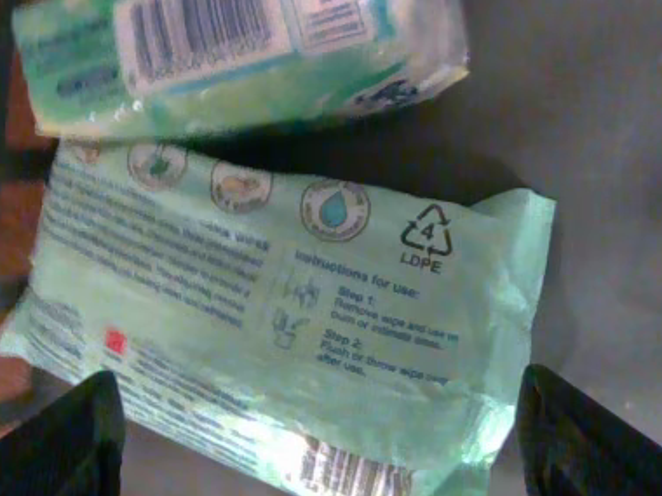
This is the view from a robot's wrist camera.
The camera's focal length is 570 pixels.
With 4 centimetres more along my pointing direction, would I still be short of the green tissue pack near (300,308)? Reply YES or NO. NO
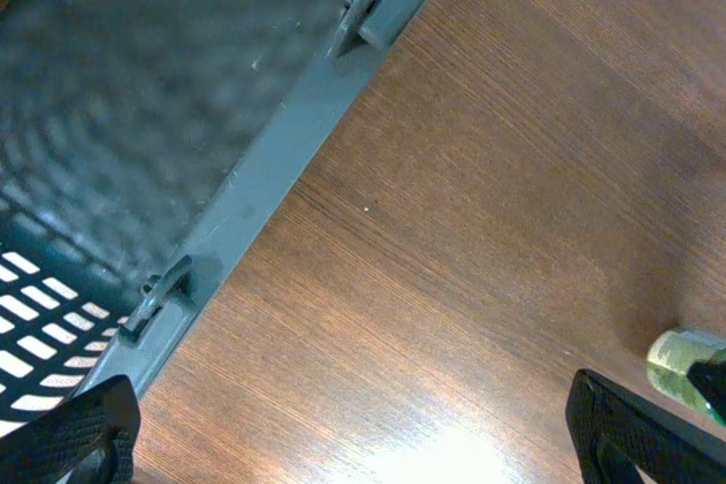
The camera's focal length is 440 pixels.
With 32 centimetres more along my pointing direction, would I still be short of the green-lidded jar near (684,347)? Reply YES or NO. NO
